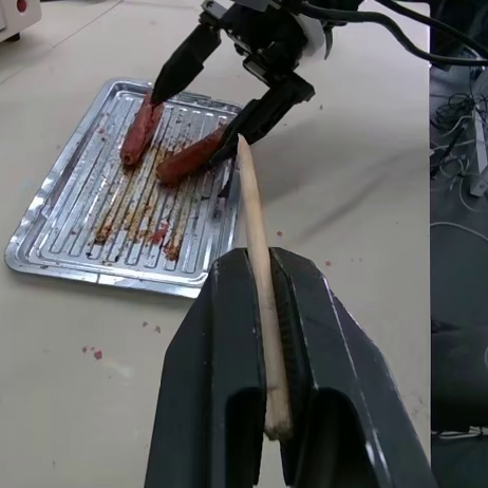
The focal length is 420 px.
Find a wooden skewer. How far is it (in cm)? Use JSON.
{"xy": [278, 413], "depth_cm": 6.4}
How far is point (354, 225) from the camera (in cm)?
31.7
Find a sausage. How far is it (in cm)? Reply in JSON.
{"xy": [193, 155], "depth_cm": 31.7}
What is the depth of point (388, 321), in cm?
26.7
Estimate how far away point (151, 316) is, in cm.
25.0
